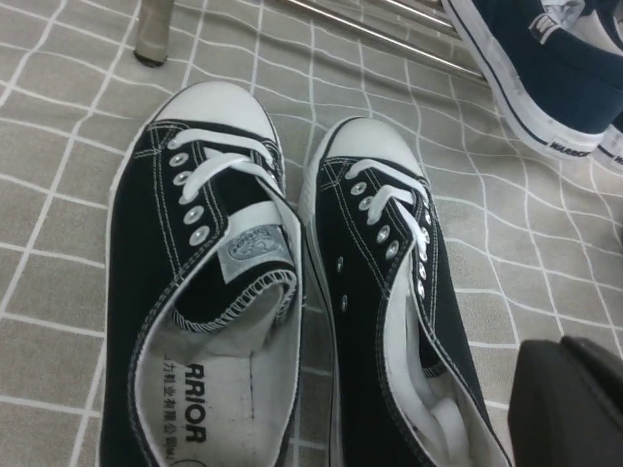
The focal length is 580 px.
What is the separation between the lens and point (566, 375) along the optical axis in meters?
0.099

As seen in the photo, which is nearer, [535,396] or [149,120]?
[535,396]

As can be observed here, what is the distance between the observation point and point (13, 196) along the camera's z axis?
314 millimetres

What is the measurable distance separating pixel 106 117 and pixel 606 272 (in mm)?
384

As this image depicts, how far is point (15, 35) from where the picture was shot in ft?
1.296

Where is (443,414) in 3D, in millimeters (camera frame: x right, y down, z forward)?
(59, 81, 258)

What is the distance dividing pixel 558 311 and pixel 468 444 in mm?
191

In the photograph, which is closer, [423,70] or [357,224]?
[357,224]

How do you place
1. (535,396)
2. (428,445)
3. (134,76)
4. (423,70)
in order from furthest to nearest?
(423,70), (134,76), (428,445), (535,396)

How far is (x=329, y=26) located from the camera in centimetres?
55.7

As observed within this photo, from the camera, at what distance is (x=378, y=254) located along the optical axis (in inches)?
10.66

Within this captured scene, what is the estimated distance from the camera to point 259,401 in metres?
0.262

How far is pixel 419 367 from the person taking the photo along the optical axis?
0.262m

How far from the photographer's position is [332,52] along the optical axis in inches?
20.82

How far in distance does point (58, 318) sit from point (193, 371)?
2.83 inches

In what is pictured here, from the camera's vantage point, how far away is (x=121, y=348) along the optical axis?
0.738 ft

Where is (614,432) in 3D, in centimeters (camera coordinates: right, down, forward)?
(4.5, 2.9, 8.5)

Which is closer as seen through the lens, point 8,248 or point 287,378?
point 287,378

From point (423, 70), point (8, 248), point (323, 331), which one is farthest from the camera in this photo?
point (423, 70)

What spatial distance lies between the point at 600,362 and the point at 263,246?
0.507 ft

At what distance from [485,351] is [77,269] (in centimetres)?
23.9

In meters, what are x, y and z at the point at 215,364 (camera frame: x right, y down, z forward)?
(-0.044, 0.060, 0.268)

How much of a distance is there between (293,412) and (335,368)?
0.224 ft
